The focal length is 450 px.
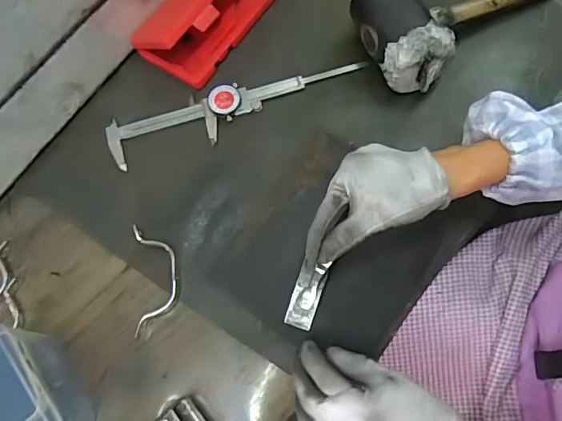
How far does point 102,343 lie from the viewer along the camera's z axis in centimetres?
44.9

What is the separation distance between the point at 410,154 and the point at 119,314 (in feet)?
1.057

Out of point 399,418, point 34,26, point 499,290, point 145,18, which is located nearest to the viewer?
point 399,418

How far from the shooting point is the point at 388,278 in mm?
442

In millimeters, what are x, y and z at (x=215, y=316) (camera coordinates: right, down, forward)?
(-65, 105, 449)

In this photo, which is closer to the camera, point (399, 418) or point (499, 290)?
point (399, 418)

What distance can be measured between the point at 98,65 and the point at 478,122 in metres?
0.414

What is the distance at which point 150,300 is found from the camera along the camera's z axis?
1.519 ft

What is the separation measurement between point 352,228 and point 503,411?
255 millimetres

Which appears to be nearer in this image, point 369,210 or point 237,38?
point 369,210

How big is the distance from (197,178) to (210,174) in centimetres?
1.6

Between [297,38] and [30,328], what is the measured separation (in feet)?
1.433

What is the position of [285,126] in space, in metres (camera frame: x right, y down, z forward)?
(0.005, -0.095, 0.511)

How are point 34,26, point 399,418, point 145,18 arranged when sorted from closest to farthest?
1. point 399,418
2. point 34,26
3. point 145,18

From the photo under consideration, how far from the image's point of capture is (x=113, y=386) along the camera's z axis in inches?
17.57

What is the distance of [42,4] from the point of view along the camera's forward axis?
16.62 inches

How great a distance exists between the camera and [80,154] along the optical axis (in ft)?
1.736

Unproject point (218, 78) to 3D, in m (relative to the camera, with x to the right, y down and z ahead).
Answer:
(-0.072, -0.153, 0.526)

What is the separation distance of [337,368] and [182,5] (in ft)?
1.404

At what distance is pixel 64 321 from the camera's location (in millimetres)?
462

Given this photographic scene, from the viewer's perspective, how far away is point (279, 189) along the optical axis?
1.591ft

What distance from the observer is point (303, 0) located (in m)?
0.558

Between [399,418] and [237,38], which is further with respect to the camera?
[237,38]
